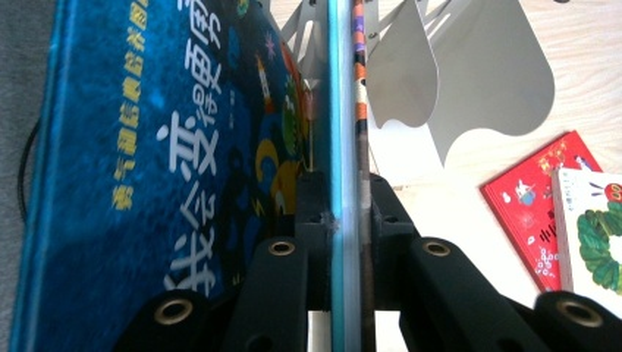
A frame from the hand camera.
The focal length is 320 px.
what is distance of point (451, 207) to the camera ~15.4 inches
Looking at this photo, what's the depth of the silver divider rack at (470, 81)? ~12.6 inches
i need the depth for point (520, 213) ~15.6 inches
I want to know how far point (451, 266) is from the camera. ~2.6 inches
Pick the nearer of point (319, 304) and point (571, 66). point (319, 304)
